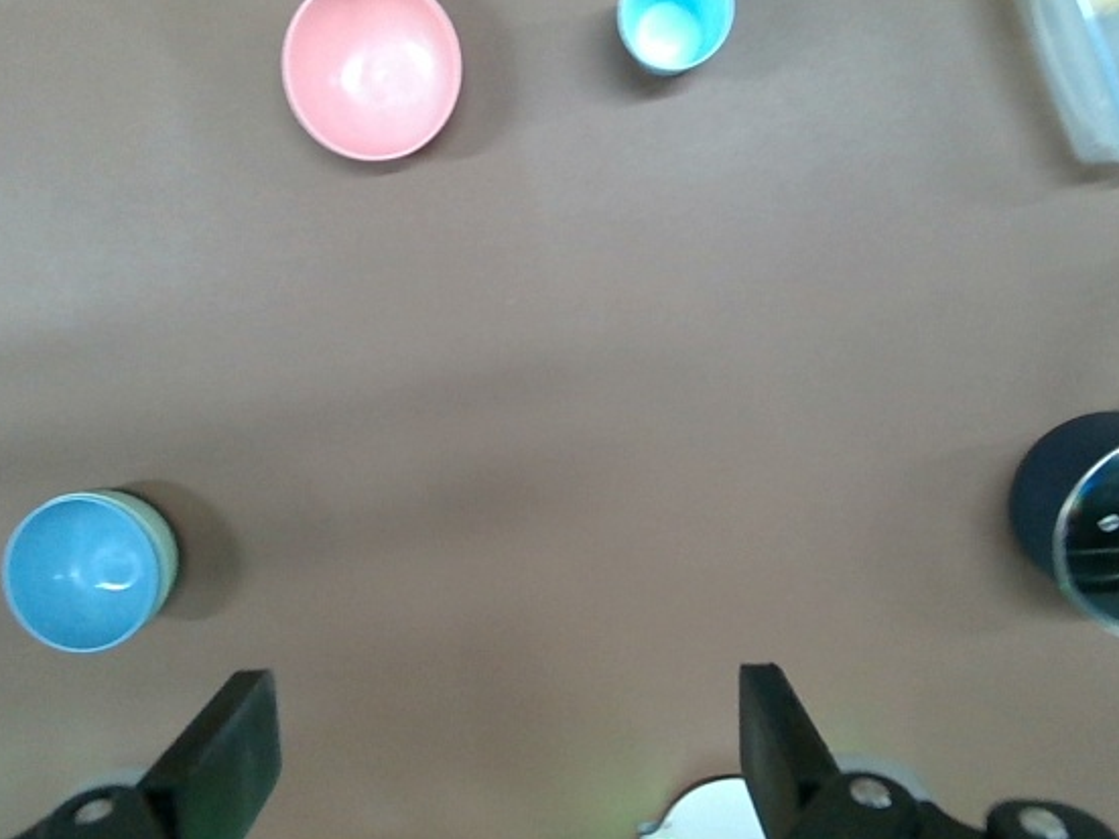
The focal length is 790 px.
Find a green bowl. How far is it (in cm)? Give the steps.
Position in the image: (163, 545)
Edge pixels: (45, 504), (135, 632)
Span in pixels = √((135 - 45)² + (632 - 504)²) = 156 px
Actual span ≈ 13.9 cm
Distance = focal length × actual span / span in pixels = 790 × 13.9 / 156 = 70.4 cm
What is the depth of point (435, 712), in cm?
75.8
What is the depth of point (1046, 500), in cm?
61.8
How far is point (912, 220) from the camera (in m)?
0.633
